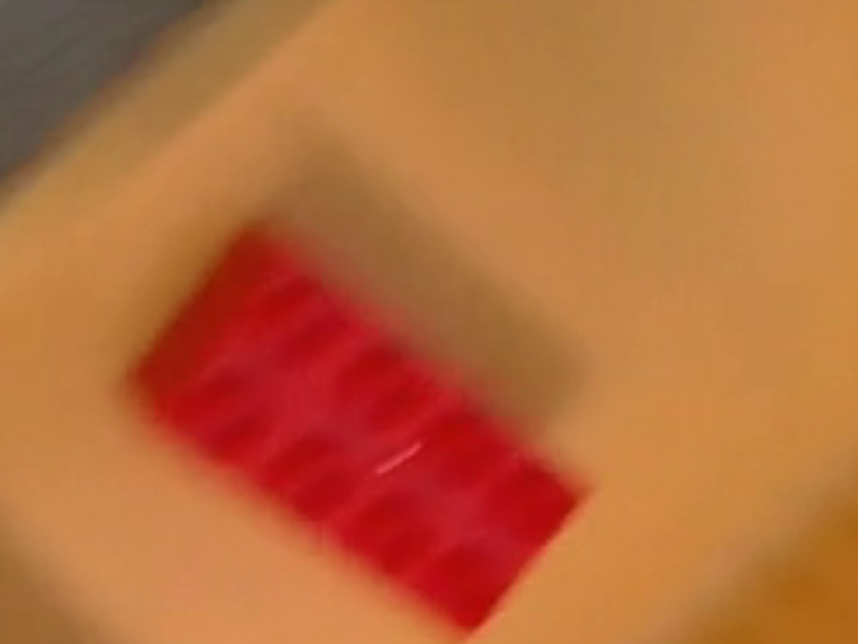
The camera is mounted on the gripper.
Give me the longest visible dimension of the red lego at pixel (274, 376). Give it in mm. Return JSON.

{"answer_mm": 65}

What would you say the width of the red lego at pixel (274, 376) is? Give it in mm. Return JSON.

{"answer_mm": 27}

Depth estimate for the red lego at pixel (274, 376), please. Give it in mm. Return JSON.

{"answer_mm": 185}

